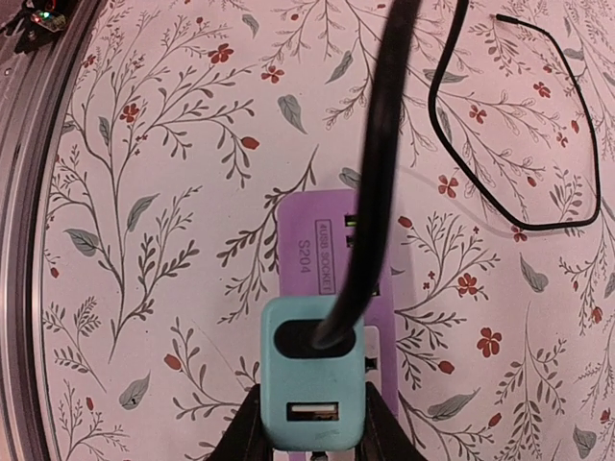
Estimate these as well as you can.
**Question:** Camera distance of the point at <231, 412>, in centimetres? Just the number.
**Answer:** 15.1

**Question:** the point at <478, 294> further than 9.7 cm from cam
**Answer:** Yes

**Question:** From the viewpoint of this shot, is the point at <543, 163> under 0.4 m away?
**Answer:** Yes

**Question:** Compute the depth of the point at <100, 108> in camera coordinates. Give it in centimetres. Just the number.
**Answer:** 20.0

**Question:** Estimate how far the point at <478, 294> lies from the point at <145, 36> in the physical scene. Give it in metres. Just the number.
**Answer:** 0.308

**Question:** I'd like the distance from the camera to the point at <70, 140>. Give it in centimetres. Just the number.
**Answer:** 19.4

